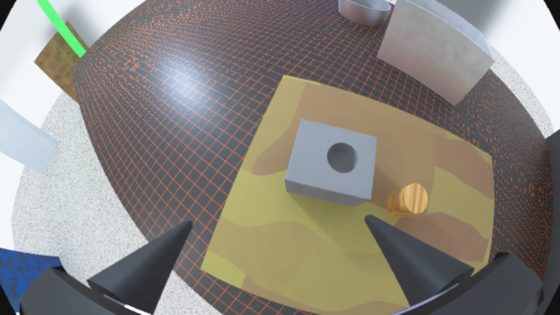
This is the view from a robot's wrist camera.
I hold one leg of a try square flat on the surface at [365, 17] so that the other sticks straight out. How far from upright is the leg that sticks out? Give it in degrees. 86 deg
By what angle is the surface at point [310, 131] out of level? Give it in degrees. 0 deg
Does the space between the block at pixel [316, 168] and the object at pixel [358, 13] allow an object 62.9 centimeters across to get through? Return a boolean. false
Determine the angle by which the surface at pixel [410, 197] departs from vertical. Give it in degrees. 90 deg
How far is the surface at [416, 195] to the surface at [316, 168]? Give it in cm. 9.6 centimeters
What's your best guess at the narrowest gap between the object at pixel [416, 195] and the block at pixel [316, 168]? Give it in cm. 3.5 centimeters
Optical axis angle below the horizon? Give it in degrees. 68 deg
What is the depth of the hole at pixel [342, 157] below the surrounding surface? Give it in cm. 1.8 centimeters
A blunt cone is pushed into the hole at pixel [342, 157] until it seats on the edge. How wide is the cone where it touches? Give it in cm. 2.6 centimeters
